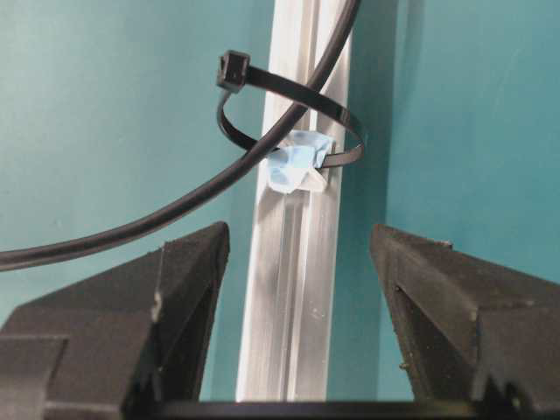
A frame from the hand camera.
What's the spatial distance between point 330,399 and point 391,115, in centimetres? Leave out the unit. 11.3
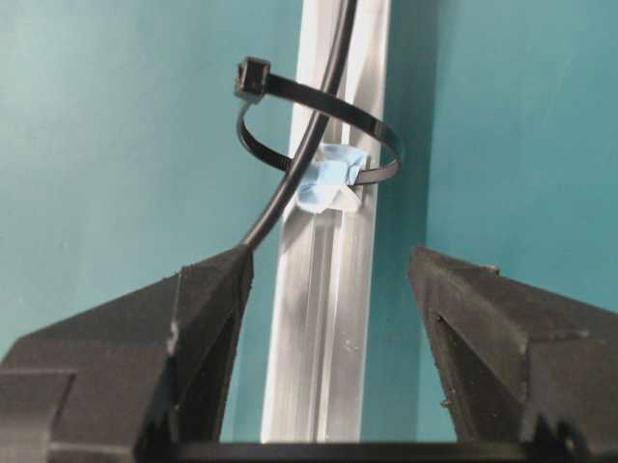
What's the spatial distance between point 516,93 and point 462,430, in centimetres? Leave out the unit. 14.9
